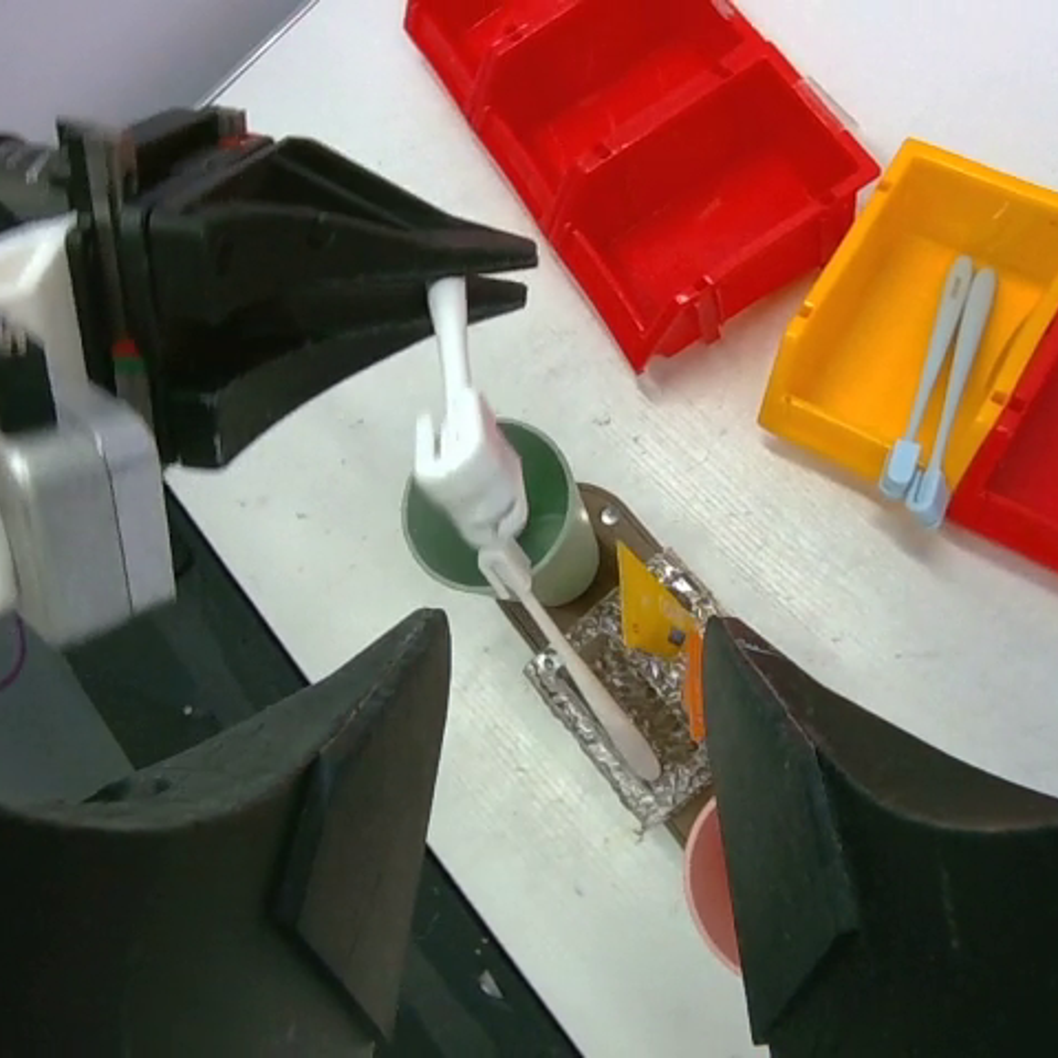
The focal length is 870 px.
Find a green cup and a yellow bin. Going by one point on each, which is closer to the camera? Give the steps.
Green cup: at (560, 545), depth ≈ 41.0 cm
Yellow bin: at (849, 362), depth ≈ 54.9 cm
Compare the depths: 41.0 < 54.9
Closer: green cup
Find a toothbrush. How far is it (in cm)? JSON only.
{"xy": [929, 501], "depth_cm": 45.7}
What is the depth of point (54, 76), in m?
0.702
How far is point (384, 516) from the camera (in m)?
0.607
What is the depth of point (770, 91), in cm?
54.0
